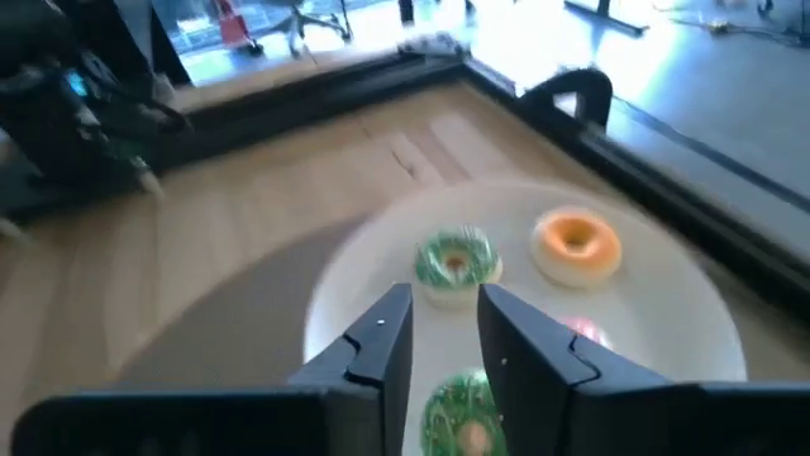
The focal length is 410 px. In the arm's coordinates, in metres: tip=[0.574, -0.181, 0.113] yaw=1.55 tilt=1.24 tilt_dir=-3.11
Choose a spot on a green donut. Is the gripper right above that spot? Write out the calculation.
Green donut: pixel (462, 418)
Where the gripper would land: (465, 412)
Gap right in the image ~ -0.001 m
Gap up in the image ~ -0.001 m
Image right, in the arm's axes = (cos(yaw), sin(yaw)) = (cos(1.55), sin(1.55)) = (0.021, 1.000)
Image up, in the arm's axes = (-sin(yaw), cos(yaw)) = (-1.000, 0.021)
Move = gap right * image right + gap up * image up = -0.001 * (0.021, 1.000) + (-0.001) * (-1.000, 0.021) = (0.001, -0.001) m
Goal = tip + move = (0.574, -0.181) + (0.001, -0.001) = (0.575, -0.182) m
Length of the move = sqrt(0.001**2 + (-0.001)**2) = 0.001 m
Lined up (within 0.02 m)? 0.001 < 0.02, so yes
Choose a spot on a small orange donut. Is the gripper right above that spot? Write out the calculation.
Small orange donut: pixel (576, 243)
Where the gripper would land: (465, 412)
Gap right in the image ~ 0.069 m
Gap up in the image ~ 0.093 m
Image right, in the arm's axes = (cos(yaw), sin(yaw)) = (cos(1.55), sin(1.55)) = (0.021, 1.000)
Image up, in the arm's axes = (-sin(yaw), cos(yaw)) = (-1.000, 0.021)
Move = gap right * image right + gap up * image up = 0.069 * (0.021, 1.000) + 0.093 * (-1.000, 0.021) = (-0.092, 0.071) m
Goal = tip + move = (0.574, -0.181) + (-0.092, 0.071) = (0.482, -0.110) m
Length of the move = sqrt((-0.092)**2 + 0.071**2) = 0.116 m
Lined up (within 0.02 m)? 0.116 >= 0.02, so no
